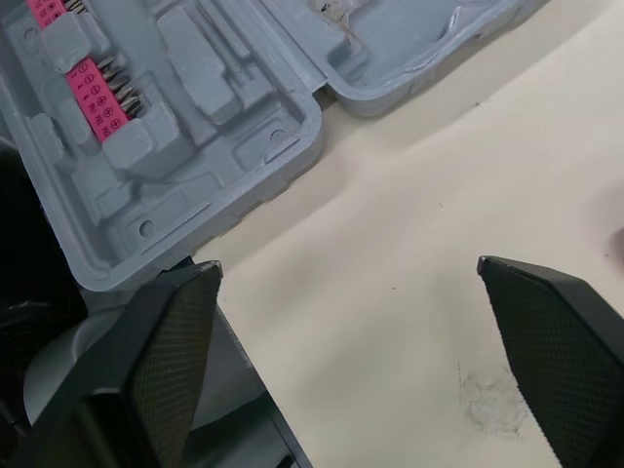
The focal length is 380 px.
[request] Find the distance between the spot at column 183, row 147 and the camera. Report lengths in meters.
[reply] 0.165 meters
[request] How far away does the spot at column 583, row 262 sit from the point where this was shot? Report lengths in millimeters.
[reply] 139 millimeters
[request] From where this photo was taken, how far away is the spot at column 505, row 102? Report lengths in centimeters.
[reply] 15.4 centimeters
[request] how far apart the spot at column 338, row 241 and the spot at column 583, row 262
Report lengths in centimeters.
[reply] 9.0 centimeters
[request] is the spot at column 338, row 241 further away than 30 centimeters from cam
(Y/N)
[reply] N
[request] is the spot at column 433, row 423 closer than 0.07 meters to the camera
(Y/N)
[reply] N
